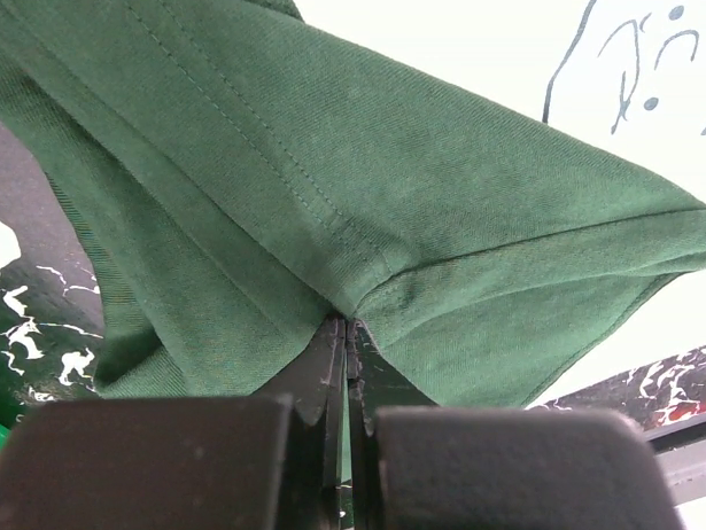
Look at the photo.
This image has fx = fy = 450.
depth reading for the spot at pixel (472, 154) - 134 mm
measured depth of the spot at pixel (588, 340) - 191 mm
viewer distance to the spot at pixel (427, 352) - 178 mm
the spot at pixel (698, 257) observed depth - 163 mm
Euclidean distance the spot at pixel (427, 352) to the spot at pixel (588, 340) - 73 mm
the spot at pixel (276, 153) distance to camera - 124 mm
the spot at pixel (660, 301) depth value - 200 mm
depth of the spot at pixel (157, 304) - 139 mm
